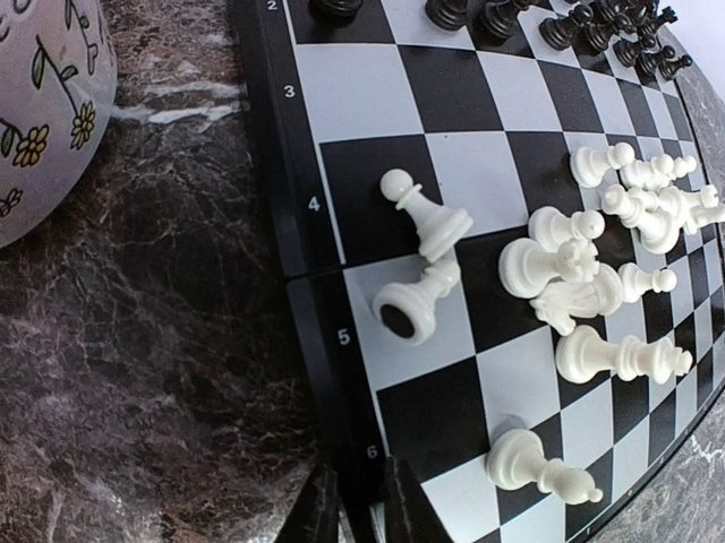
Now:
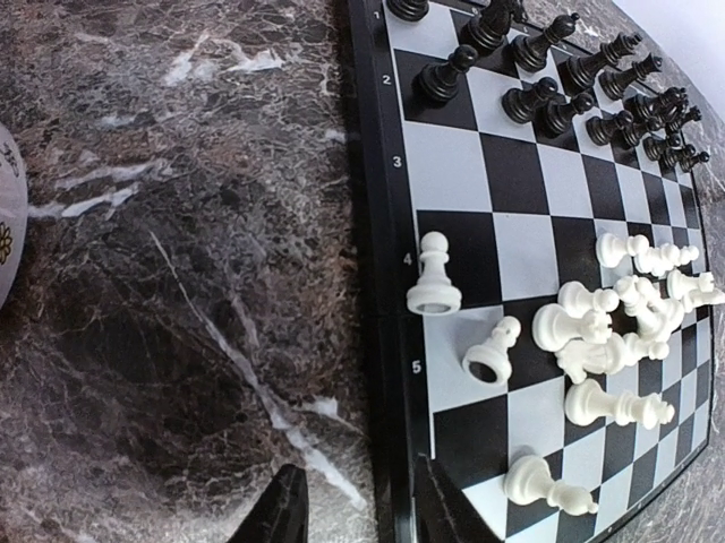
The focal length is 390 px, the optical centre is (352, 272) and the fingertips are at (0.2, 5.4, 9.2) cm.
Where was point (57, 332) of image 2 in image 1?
[119, 242]
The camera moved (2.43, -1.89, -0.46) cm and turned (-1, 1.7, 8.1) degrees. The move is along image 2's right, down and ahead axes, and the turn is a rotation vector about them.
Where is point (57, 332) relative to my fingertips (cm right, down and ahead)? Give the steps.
Same point in image 1: (119, 242)
Lens distortion: too large to triangulate
Depth by eye ≈ 9.5 cm
Right of the camera ≈ -9.1 cm
Down from the camera ≈ 1.8 cm
Offset = (right, down, depth) - fingertips = (-9.1, 1.8, 9.5) - (0.2, 5.4, 9.2) = (-9.3, -3.6, 0.3) cm
Between the fingers? no
